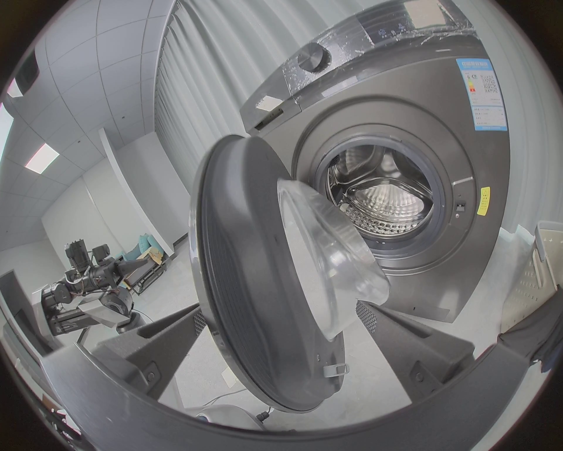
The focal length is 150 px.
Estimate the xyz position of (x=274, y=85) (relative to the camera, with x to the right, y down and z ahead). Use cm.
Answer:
(-1.6, -32.6, 27.8)

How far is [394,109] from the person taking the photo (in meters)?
0.177

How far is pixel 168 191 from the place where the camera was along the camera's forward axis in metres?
2.966

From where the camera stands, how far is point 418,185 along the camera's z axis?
1.380 ft

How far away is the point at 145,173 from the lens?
258.6cm

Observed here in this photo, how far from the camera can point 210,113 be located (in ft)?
4.004

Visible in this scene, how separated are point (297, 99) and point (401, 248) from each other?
1.417 feet

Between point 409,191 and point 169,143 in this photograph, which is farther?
point 169,143

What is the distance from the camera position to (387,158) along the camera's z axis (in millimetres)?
455

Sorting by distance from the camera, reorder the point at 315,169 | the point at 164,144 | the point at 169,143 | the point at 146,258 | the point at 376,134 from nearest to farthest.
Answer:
the point at 376,134 → the point at 315,169 → the point at 146,258 → the point at 169,143 → the point at 164,144

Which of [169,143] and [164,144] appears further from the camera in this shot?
[164,144]

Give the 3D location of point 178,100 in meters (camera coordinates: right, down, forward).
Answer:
(-1.368, -1.650, 1.411)

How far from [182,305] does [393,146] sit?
166.4 cm

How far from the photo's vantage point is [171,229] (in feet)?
9.957

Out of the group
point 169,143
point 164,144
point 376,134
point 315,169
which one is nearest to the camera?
point 376,134

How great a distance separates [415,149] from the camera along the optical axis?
0.641 feet

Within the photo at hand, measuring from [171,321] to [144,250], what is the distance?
326.6 cm

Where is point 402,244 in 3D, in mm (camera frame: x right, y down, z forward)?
(319, 51, 336)

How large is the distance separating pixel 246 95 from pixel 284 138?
37.02 inches

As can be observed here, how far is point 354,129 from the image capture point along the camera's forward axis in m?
0.251

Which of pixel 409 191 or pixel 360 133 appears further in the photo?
pixel 409 191

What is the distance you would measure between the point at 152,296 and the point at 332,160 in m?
2.417

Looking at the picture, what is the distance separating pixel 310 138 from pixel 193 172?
2760 millimetres
